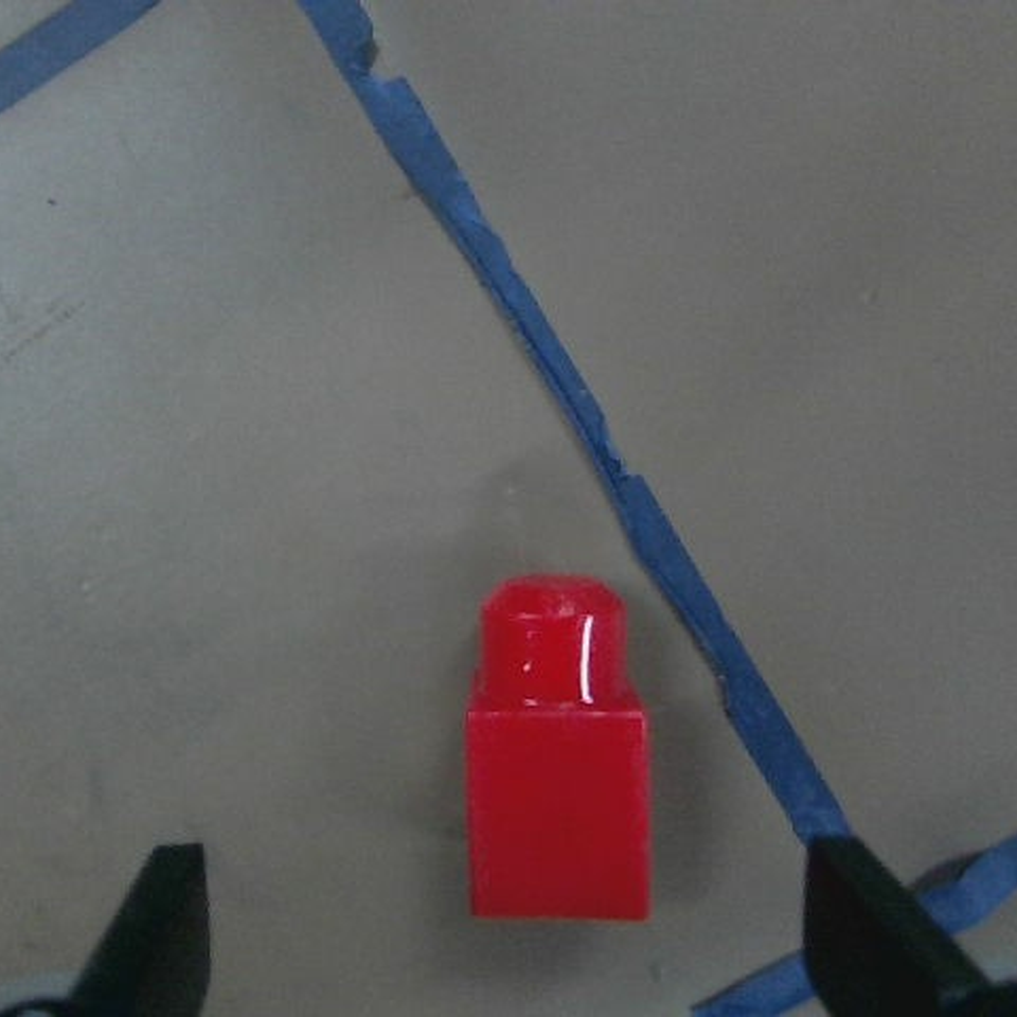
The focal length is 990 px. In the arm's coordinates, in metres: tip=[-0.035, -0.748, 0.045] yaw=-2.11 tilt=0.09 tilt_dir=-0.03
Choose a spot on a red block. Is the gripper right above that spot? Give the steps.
Red block: pixel (558, 772)
Going straight down, the gripper lands at: (499, 841)
Offset right in the image ≈ 0.010 m
Offset up in the image ≈ 0.012 m
Image right, in the arm's axes = (cos(yaw), sin(yaw)) = (cos(-2.11), sin(-2.11)) = (-0.513, -0.858)
Image up, in the arm's axes = (-sin(yaw), cos(yaw)) = (0.858, -0.513)
Move = offset right × image right + offset up × image up = 0.010 × (-0.513, -0.858) + 0.012 × (0.858, -0.513) = (0.005, -0.015) m
Target = tip + move = (-0.035, -0.748) + (0.005, -0.015) = (-0.030, -0.763) m
Distance to move = √(0.005² + (-0.015)²) = 0.016 m
Lined up (within 0.02 m)? 0.016 < 0.02, so yes
